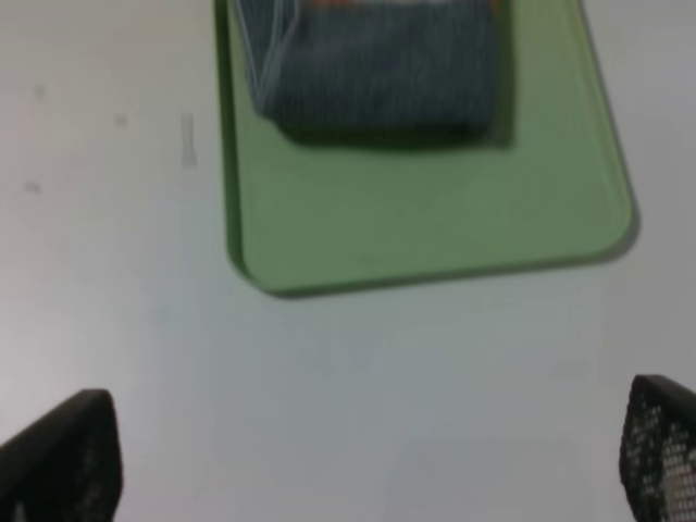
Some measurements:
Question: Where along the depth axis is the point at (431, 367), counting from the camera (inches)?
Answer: Looks like 16.0 inches.

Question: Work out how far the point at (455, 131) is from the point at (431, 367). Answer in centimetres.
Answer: approx 16.3 centimetres

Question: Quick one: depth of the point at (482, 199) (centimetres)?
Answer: That's 43.8 centimetres.

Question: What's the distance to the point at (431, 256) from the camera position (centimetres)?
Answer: Looks like 42.7 centimetres.

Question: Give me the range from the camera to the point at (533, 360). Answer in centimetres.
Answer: Somewhere near 40.4 centimetres.

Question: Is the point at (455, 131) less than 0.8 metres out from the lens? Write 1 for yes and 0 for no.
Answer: 1

